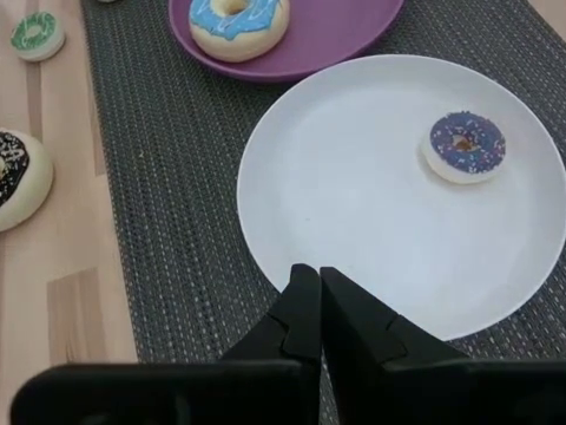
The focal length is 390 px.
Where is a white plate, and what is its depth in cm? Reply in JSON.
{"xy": [449, 247], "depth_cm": 23.4}
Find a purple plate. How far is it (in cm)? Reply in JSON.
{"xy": [336, 27], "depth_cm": 31.3}
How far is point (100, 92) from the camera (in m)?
0.336
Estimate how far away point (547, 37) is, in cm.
28.8
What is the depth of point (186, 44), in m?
0.309
